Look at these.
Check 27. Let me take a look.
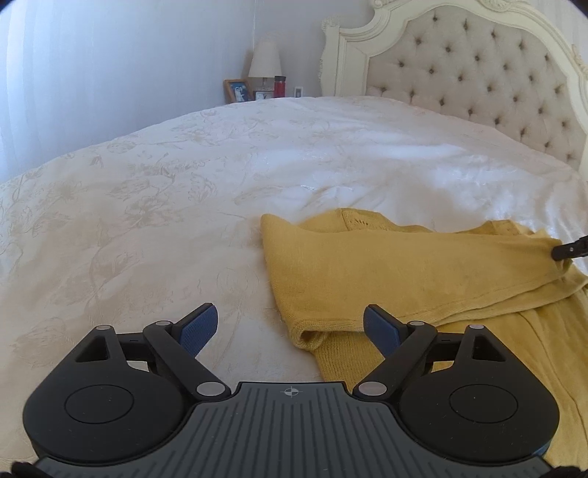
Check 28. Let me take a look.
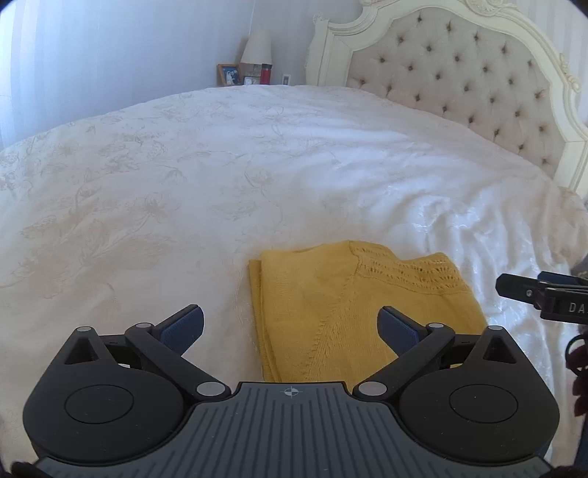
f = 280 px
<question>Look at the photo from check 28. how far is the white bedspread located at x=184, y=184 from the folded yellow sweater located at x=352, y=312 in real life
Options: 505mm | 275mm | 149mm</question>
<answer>275mm</answer>
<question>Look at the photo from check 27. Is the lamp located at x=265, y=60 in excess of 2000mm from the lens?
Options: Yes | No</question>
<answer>No</answer>
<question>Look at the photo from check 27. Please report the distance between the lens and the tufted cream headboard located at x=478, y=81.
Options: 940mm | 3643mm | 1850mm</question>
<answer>940mm</answer>
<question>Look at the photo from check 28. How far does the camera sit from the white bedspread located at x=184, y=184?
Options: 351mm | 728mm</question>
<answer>351mm</answer>
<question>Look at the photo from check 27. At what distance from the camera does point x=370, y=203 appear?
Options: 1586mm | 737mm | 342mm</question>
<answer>342mm</answer>
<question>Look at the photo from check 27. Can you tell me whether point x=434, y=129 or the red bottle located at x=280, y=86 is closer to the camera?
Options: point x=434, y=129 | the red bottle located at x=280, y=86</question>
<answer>point x=434, y=129</answer>
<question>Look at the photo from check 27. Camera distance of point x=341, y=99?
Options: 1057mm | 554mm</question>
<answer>1057mm</answer>
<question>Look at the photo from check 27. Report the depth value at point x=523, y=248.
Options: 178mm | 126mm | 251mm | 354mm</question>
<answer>251mm</answer>
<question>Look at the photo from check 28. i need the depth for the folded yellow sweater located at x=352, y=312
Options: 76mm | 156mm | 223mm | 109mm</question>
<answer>223mm</answer>
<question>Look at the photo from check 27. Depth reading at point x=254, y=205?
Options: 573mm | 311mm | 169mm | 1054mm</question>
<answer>311mm</answer>
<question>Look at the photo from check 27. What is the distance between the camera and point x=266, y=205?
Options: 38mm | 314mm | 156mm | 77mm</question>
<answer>314mm</answer>
